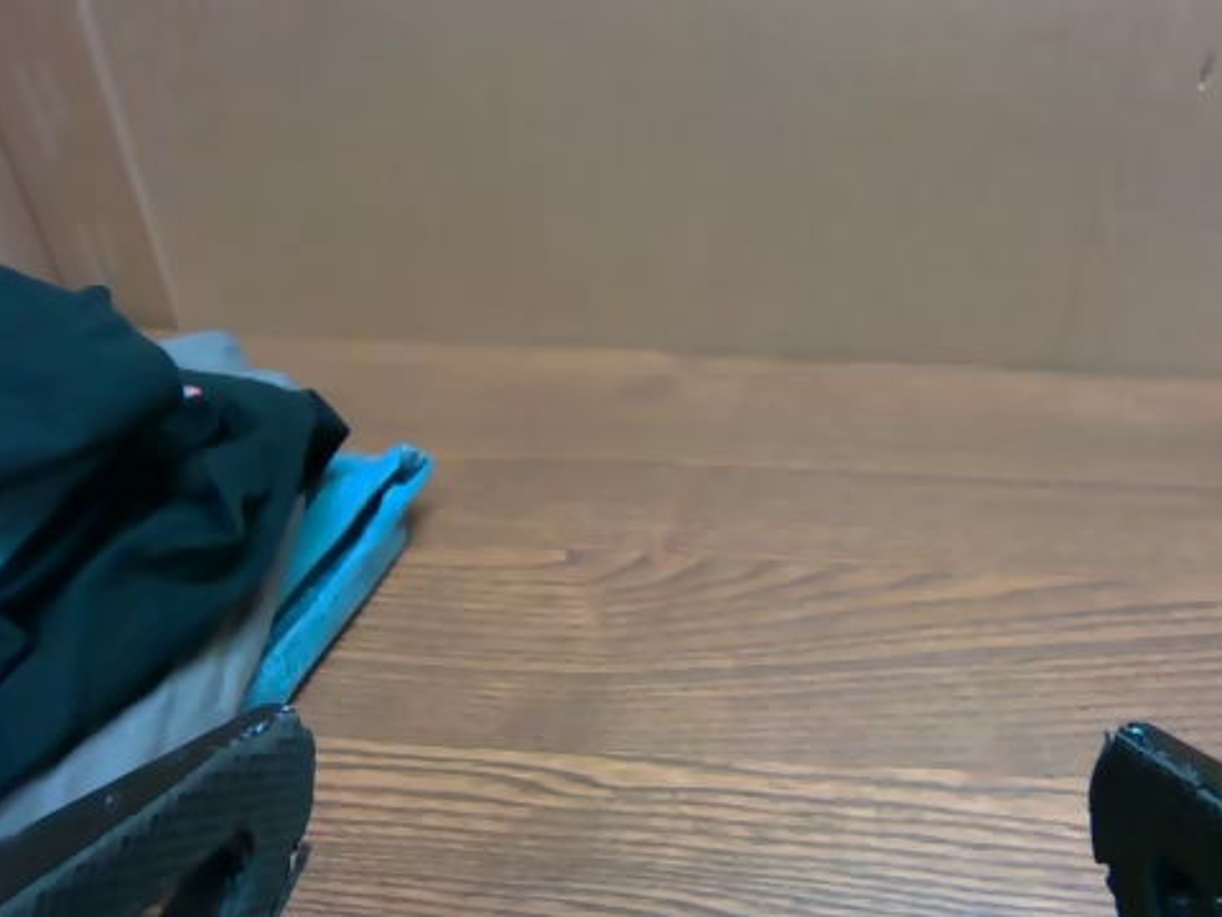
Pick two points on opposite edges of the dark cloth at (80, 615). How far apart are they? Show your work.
True size: about 5.3 cm
Edge pixels: (19, 558), (154, 683)
Apparent size = sqrt((154 - 19)^2 + (683 - 558)^2) = 184 px
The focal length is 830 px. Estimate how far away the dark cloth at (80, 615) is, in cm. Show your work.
Depth = focal length * true size / apparent size = 830 * 5.3 / 184 = 23.9 cm
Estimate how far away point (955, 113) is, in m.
0.535
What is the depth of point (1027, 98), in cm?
53.0
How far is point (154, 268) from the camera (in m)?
0.608
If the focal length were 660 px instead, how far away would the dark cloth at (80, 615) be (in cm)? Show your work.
Depth = focal length * true size / apparent size = 660 * 5.3 / 184 = 19.0 cm
